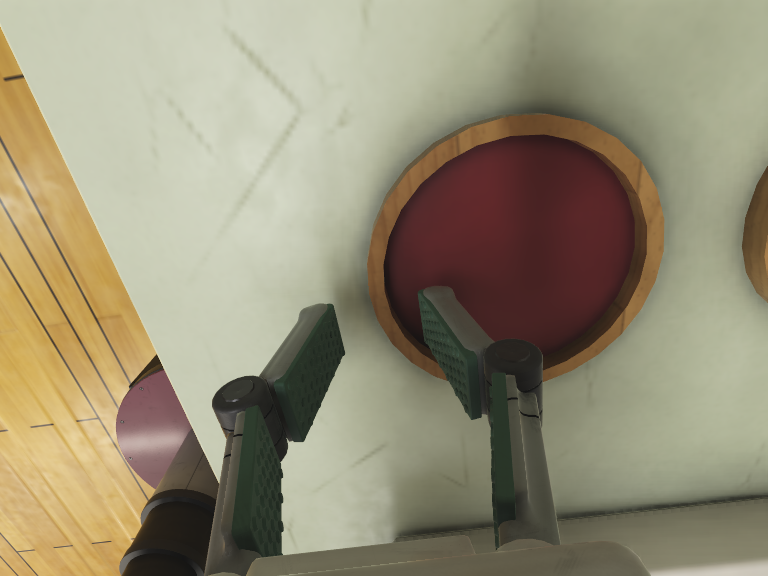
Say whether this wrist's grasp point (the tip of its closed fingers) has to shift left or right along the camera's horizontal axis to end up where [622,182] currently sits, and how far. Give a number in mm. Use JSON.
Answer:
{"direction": "right", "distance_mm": 100}

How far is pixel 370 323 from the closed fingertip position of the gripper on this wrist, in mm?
43

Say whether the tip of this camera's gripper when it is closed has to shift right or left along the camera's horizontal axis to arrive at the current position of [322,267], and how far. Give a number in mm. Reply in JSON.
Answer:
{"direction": "left", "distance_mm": 27}

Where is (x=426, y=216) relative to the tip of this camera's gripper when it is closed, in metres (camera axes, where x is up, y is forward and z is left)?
(0.049, 0.017, -0.020)

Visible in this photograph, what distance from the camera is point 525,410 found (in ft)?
0.333

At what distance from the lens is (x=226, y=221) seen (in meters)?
0.177

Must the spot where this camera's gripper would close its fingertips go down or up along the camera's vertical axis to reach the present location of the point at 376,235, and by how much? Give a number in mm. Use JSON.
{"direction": "up", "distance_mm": 40}

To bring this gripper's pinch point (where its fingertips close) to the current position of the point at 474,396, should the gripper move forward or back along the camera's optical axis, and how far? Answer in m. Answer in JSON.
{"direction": "back", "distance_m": 0.036}

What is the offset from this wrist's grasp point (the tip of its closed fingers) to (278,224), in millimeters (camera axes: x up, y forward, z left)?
(46, 21, 45)

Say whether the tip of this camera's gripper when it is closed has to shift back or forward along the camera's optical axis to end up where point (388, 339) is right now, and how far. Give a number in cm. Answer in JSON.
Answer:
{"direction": "forward", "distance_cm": 4.7}

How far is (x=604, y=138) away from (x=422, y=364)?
12.2 centimetres

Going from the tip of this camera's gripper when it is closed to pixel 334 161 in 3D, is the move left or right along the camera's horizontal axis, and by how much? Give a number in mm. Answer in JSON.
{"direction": "left", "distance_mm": 19}

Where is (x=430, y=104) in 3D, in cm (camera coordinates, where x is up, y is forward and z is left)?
(7.2, 15.8, -1.8)

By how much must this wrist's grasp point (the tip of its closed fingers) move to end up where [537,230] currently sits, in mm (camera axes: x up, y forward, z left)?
(43, 20, -69)

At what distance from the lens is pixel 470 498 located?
256mm

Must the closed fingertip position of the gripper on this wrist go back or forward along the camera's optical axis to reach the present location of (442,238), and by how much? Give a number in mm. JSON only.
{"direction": "forward", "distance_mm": 21}

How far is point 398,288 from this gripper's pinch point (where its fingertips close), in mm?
37

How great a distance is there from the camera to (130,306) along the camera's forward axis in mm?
1072

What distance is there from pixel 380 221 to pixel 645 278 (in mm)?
120

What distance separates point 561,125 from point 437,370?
4.69 inches
